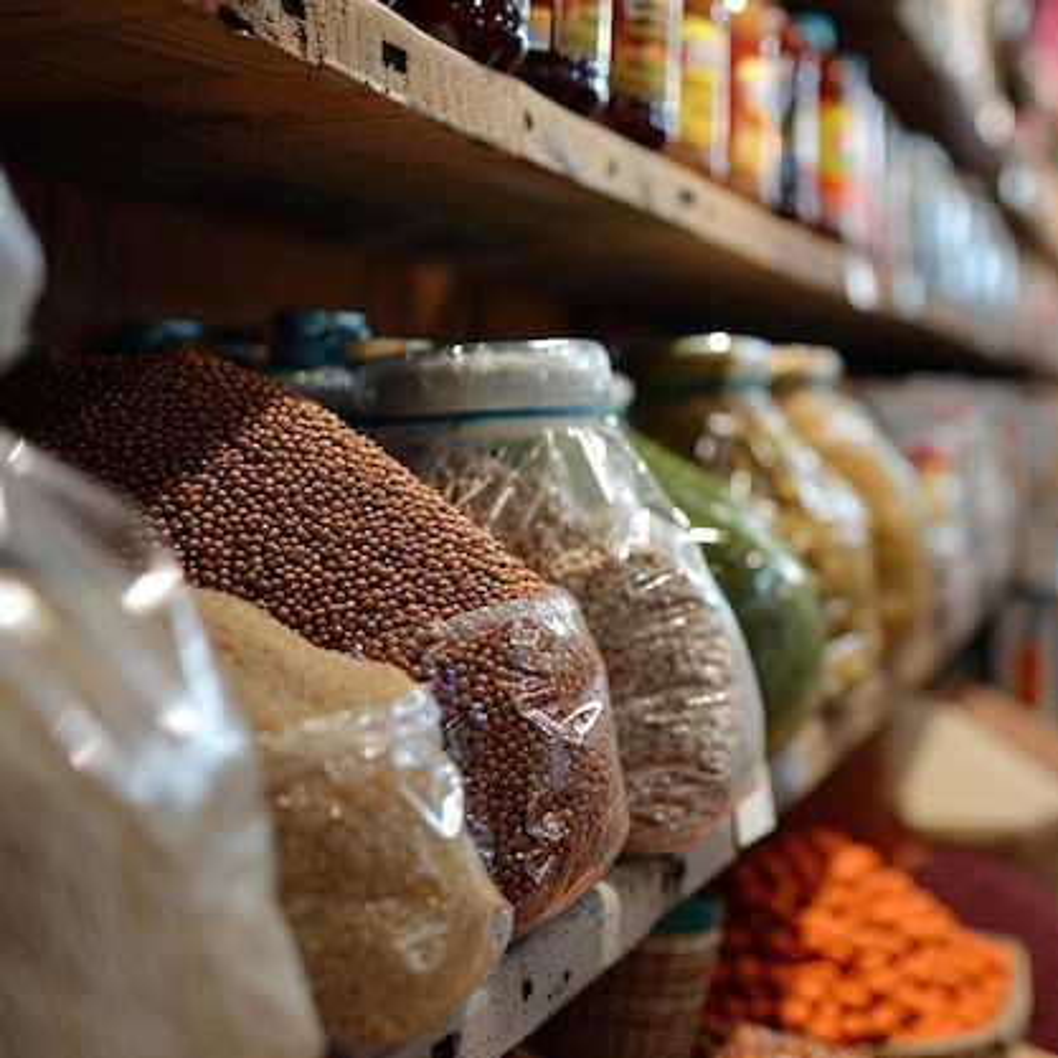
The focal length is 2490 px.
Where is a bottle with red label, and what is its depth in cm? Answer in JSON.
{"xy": [841, 130], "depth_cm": 198.1}
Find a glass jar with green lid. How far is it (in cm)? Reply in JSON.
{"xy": [592, 551], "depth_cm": 132.1}
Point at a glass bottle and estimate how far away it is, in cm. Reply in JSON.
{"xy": [800, 128], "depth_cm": 190.4}
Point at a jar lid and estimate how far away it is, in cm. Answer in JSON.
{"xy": [490, 379], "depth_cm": 130.3}
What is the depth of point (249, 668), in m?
1.09
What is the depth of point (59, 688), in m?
0.96
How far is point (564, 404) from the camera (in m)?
1.32
